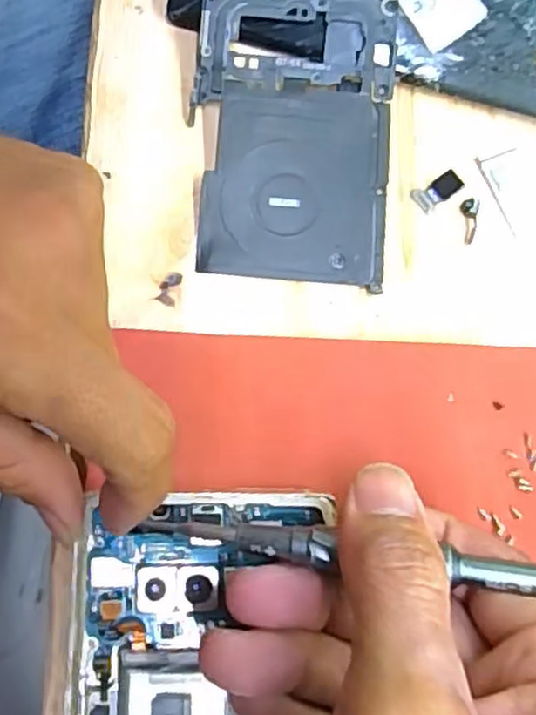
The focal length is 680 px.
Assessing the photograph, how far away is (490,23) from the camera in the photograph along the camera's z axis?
222mm

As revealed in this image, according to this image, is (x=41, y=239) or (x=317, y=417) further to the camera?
(x=317, y=417)

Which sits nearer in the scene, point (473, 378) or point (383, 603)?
point (383, 603)

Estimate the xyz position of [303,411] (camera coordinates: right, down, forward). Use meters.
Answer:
(0.010, 0.015, 0.209)

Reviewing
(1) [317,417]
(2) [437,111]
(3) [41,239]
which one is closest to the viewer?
(3) [41,239]

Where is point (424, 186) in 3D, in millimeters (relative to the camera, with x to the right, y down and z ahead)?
(52, -58, 228)

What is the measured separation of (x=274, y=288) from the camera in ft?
0.717

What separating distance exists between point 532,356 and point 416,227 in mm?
54

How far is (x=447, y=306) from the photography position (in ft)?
0.733

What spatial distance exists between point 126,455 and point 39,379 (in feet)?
0.086

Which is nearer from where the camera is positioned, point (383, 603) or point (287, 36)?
point (383, 603)

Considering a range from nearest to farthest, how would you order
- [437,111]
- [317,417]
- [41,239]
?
1. [41,239]
2. [317,417]
3. [437,111]

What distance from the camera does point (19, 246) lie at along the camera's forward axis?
13.0 centimetres

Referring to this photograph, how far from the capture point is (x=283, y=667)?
172mm

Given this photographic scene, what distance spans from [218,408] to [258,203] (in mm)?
68

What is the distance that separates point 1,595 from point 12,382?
0.848 meters

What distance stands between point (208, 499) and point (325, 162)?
11.3 centimetres

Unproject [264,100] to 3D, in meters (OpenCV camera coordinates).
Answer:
(-0.001, -0.087, 0.219)

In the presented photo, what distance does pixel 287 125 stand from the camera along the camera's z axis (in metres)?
0.220

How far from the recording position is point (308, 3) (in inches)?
8.44

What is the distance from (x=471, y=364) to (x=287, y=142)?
9.2cm

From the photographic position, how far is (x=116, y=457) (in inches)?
5.75

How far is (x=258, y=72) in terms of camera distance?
0.218 m
